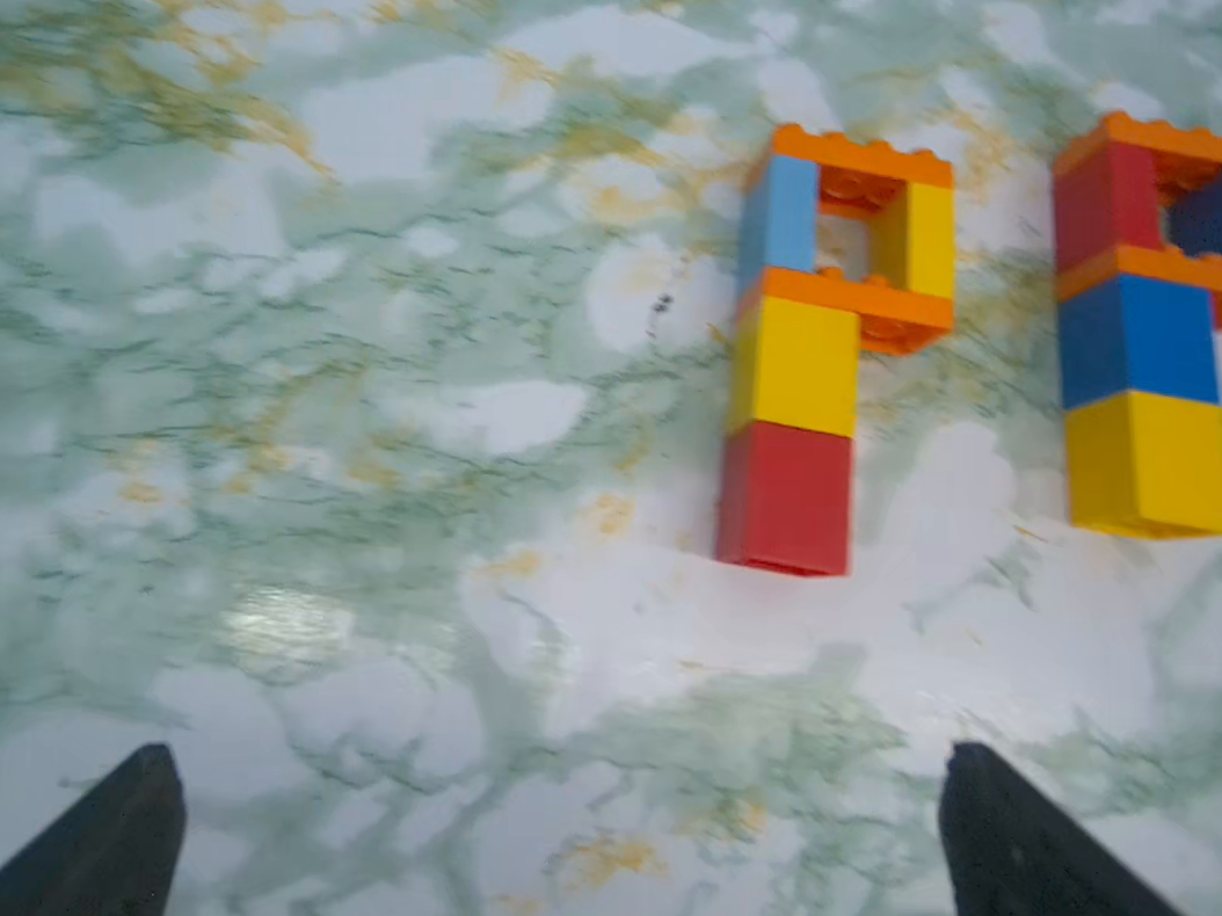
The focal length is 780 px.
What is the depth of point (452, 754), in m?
0.233
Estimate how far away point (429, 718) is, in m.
0.235
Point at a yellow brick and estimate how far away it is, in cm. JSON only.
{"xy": [1146, 448], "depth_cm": 24.5}
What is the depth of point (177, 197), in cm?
27.4
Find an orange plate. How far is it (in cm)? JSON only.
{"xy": [906, 317], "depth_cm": 25.2}
